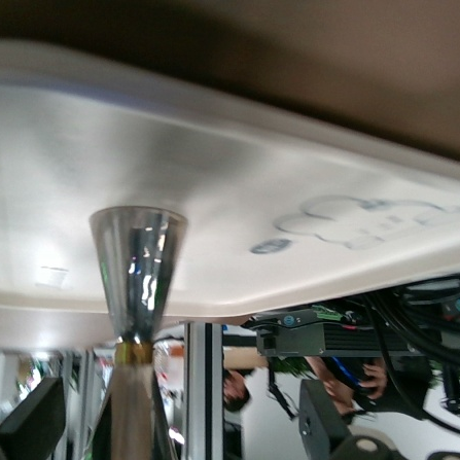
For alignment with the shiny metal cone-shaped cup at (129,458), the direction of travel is left.
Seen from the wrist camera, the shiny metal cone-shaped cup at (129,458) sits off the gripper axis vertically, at 4mm down.
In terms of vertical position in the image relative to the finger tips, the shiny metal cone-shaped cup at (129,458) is further down.
